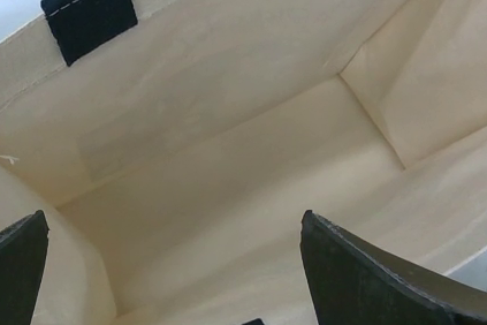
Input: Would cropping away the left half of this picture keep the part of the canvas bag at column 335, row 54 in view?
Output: yes
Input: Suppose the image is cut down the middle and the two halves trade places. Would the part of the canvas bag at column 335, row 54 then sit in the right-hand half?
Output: no
